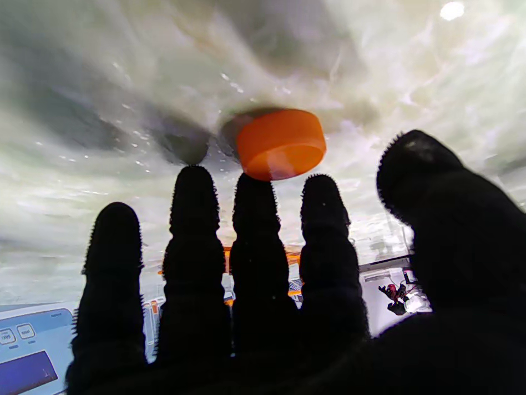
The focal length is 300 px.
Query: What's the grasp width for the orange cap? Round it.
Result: 0.03 metres
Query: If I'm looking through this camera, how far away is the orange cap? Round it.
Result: 0.10 metres
